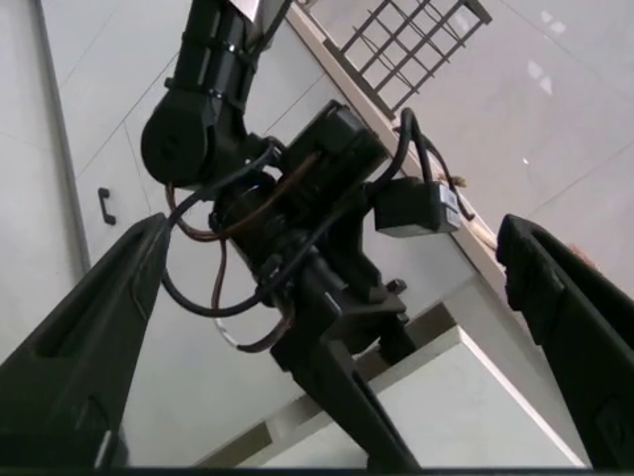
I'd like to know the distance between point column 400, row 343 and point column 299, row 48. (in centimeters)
60.8 cm

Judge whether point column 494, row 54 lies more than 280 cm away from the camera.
Nope

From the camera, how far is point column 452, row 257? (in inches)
19.2 in

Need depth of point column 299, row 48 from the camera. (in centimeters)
73.1 cm

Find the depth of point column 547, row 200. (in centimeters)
101.6 cm

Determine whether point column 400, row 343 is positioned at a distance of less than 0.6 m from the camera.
Yep

